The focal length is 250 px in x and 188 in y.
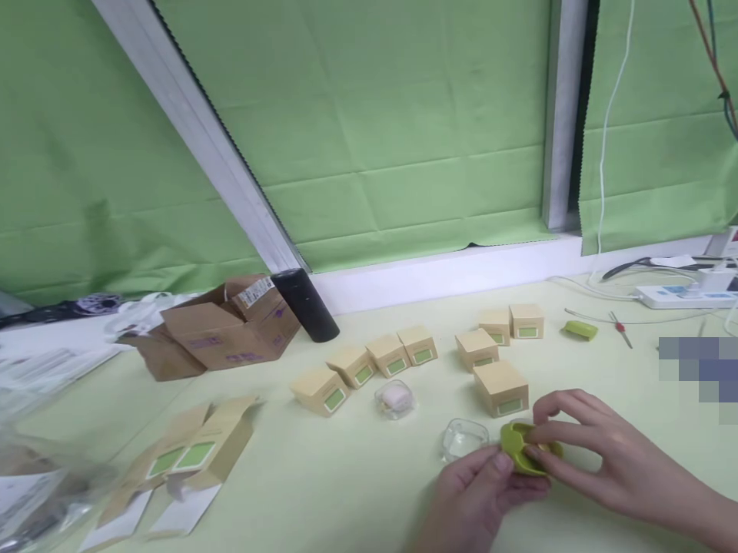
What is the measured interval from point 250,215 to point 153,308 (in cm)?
32.9

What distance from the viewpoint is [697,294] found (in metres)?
0.349

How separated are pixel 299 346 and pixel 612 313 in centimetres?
68.8

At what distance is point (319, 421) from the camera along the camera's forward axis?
37.7 cm

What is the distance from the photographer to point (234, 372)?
576mm

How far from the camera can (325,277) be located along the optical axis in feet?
2.251

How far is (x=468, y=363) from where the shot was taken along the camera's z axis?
381 millimetres

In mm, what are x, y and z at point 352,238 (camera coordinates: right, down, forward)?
(-41, -141, 710)

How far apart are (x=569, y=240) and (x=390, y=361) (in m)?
0.596

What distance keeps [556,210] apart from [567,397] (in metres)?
0.624

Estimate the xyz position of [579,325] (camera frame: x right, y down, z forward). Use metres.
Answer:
(0.364, 0.116, 0.369)

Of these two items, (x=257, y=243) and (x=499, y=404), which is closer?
(x=499, y=404)

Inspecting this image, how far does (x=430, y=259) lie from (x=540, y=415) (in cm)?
48.0

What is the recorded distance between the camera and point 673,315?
0.363m

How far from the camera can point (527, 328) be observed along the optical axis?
403 mm

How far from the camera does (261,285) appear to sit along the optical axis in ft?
1.961

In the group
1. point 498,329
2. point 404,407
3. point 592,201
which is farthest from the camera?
point 592,201

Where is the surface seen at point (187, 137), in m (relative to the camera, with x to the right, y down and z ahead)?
(-0.350, -0.366, 0.563)

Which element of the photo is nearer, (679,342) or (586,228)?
(679,342)

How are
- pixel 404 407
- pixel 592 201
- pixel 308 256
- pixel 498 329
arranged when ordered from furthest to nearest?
pixel 308 256, pixel 592 201, pixel 498 329, pixel 404 407

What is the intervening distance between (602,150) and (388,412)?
2.509ft

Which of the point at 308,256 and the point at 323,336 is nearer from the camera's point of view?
the point at 323,336

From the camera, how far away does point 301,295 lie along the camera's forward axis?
540mm
